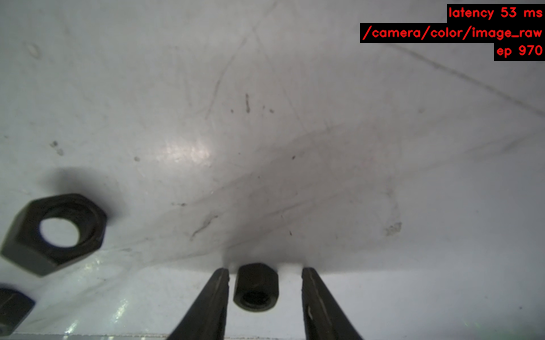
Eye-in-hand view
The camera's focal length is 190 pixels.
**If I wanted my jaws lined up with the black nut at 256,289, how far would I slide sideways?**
5 mm to the left

